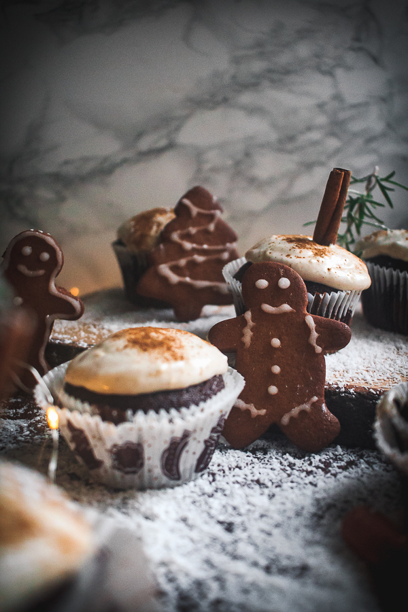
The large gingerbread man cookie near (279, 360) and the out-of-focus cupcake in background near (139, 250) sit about 13.1cm from each other.
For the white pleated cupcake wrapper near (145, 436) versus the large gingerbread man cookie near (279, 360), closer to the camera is the white pleated cupcake wrapper.
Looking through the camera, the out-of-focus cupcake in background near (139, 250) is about 34.3cm away.
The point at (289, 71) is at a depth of 40.1cm.
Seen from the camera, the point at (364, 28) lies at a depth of 39.1cm.
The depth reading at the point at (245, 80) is 40.4cm.
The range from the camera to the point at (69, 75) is 39.5cm.
